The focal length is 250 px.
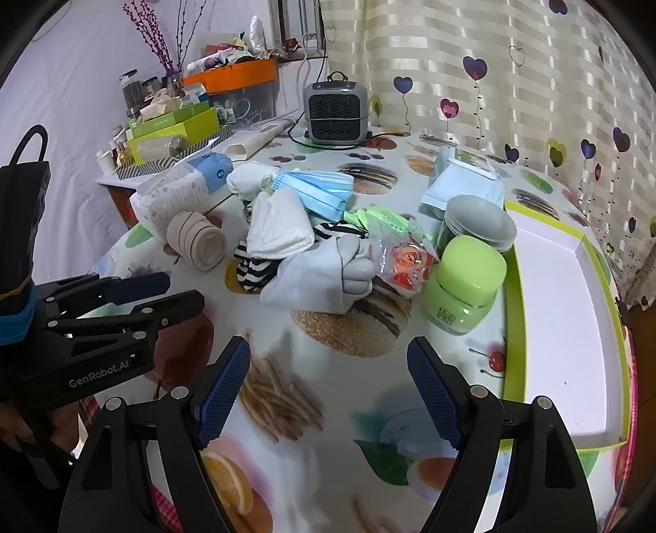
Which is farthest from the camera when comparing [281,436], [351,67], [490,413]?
[351,67]

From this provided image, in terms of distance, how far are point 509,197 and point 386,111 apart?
388 millimetres

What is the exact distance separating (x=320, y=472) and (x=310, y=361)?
80mm

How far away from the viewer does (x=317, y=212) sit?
265mm

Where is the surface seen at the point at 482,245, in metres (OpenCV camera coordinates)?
(0.112, -0.021, 0.156)

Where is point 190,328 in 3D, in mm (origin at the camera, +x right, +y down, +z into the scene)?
(-119, 47, 195)

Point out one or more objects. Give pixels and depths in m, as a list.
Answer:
- green lidded jar (465, 283): 0.140 m
- grey rubber glove (316, 279): 0.172 m

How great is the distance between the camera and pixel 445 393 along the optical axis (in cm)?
7.5

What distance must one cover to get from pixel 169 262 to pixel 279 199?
0.515ft

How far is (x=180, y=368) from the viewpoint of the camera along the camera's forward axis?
0.555 feet

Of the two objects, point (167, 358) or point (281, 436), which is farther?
point (167, 358)

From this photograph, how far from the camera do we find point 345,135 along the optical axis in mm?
428

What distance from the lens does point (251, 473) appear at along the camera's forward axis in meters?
0.118

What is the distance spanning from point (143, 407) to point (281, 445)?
0.328 feet

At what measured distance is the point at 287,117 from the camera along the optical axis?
686 mm

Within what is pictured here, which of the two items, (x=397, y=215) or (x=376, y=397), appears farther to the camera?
(x=397, y=215)

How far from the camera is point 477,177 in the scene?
0.228 metres

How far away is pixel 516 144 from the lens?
1.389 ft
